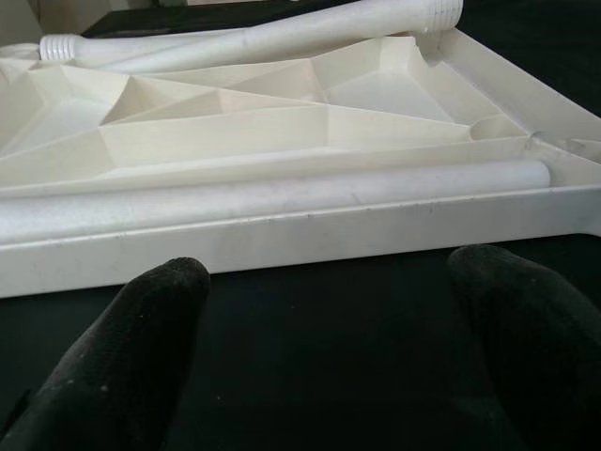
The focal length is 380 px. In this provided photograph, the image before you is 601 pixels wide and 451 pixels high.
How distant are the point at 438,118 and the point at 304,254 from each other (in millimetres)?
182

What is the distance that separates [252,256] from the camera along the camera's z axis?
0.170 meters

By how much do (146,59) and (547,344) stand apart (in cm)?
34.9

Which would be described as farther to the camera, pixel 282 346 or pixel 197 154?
pixel 197 154

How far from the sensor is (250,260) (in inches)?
6.76

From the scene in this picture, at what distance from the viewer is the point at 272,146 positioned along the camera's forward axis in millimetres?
247

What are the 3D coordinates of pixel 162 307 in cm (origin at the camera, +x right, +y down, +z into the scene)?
(-2.7, 1.6, 7.3)

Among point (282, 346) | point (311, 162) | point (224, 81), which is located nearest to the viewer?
point (282, 346)

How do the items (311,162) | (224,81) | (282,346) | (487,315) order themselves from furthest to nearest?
(224,81) > (311,162) > (282,346) > (487,315)

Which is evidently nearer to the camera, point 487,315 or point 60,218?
point 487,315

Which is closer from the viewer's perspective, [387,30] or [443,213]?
[443,213]

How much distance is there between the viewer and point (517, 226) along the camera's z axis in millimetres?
176

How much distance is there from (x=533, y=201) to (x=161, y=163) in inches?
8.17

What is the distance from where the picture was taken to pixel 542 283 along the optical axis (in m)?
0.072

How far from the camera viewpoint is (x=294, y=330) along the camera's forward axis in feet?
0.526

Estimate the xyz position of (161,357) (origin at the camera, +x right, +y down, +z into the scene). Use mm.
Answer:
(-26, 24, 68)

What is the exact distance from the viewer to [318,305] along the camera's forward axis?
0.169 metres

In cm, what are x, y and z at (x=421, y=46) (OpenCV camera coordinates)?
(10.4, -16.1, 34.1)

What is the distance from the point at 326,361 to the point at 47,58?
1.195ft

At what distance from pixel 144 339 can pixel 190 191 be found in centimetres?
11.4

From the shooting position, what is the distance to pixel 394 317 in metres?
0.164

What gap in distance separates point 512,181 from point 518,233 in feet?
0.081

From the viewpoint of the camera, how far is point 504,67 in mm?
281
